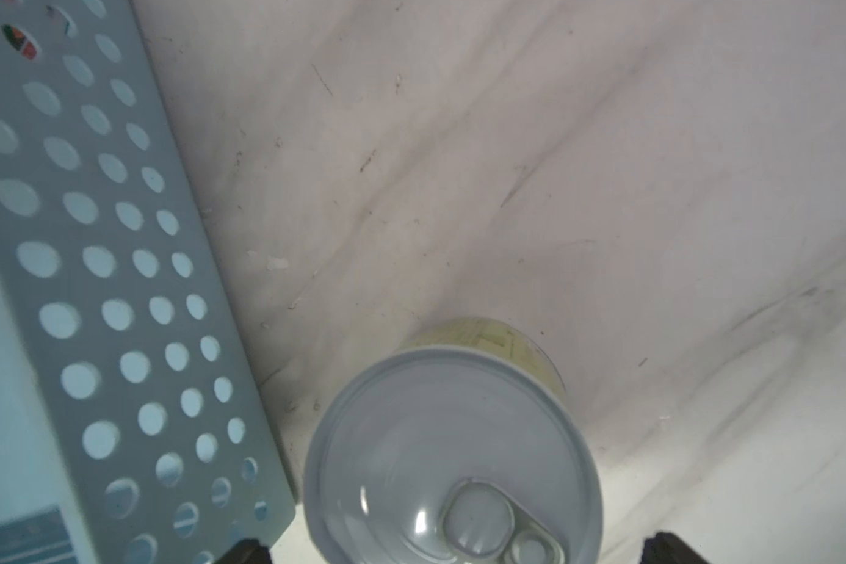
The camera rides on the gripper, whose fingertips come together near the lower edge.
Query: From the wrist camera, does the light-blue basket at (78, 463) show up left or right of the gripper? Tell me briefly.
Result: Left, judging by the image.
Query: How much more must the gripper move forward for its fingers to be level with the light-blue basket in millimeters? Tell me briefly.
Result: About 7 mm along the axis.
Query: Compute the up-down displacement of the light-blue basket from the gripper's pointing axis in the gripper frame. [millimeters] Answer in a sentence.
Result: You need 19 mm up.
